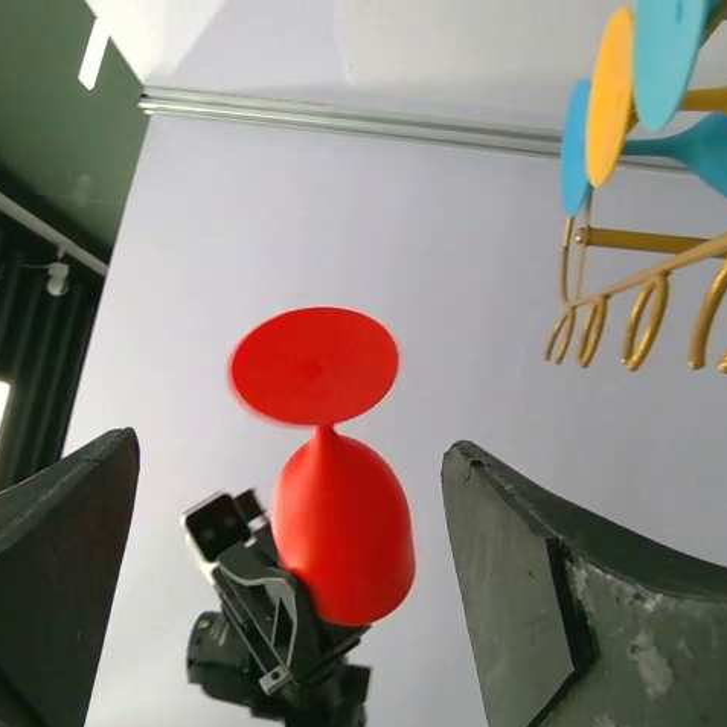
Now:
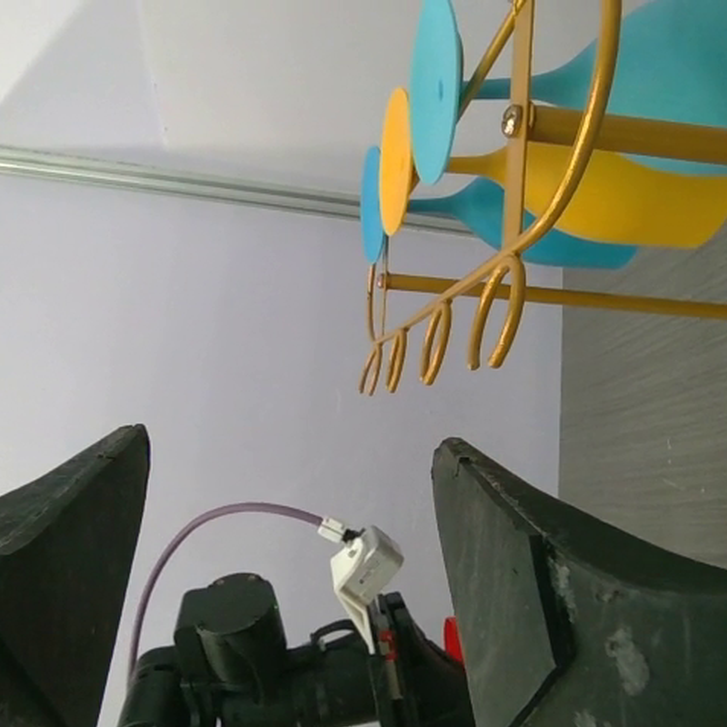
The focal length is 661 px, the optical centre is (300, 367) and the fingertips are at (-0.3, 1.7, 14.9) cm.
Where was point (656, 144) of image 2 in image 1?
out of view
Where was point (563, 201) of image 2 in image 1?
out of view
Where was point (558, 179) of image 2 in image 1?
out of view
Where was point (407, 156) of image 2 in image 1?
[626, 90]
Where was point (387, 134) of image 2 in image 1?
[602, 65]
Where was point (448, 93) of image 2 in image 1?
[690, 14]
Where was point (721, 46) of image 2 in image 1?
out of view
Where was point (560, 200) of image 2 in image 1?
out of view
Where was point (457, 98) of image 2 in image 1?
[703, 20]
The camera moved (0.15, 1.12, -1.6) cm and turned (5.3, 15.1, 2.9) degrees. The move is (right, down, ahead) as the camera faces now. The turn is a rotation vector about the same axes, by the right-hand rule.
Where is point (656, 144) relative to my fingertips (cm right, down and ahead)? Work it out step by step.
In image 1: out of view, so can't triangulate
Estimated depth ~ 19.2 cm
Right of the camera = (x - centre x) * depth / focal length = (656 - 300) * 19.2 / 661 = 10.3 cm
Down from the camera = (y - centre y) * depth / focal length = (144 - 367) * 19.2 / 661 = -6.5 cm
From the fingertips = (right, down, depth) - fingertips = (10.3, -6.5, 19.2) - (-0.3, 1.7, 14.9) = (10.6, -8.2, 4.3) cm
Is that point where the fingertips would close? no
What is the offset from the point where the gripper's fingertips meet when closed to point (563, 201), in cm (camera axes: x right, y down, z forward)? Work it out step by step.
In image 1: out of view, so can't triangulate
Estimated depth ~ 15.9 cm
Right of the camera = (x - centre x) * depth / focal length = (563 - 300) * 15.9 / 661 = 6.3 cm
Down from the camera = (y - centre y) * depth / focal length = (201 - 367) * 15.9 / 661 = -4.0 cm
From the fingertips = (right, down, depth) - fingertips = (6.3, -4.0, 15.9) - (-0.3, 1.7, 14.9) = (6.6, -5.7, 1.0) cm
Is that point where the fingertips would close? no
